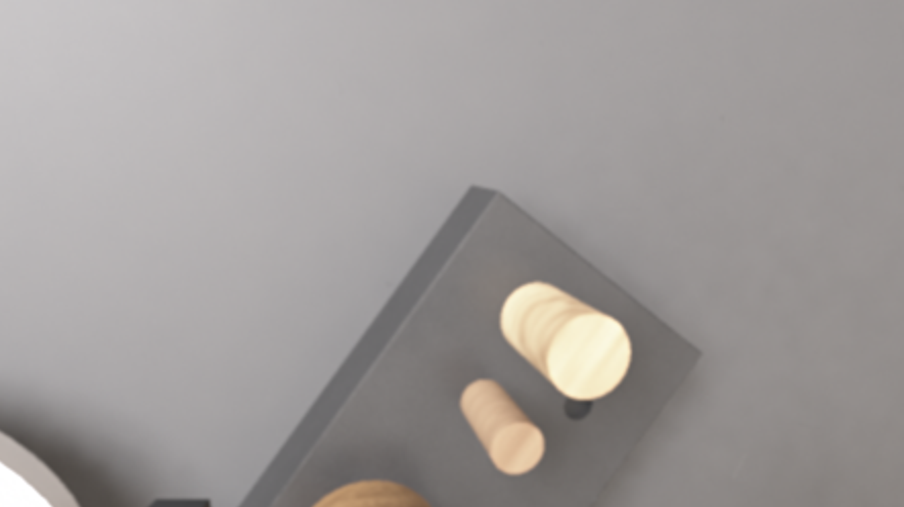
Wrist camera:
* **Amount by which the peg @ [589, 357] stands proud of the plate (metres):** 0.030
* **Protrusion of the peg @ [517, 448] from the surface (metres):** 0.026
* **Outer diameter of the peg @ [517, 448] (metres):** 0.010
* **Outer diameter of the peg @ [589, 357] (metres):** 0.016
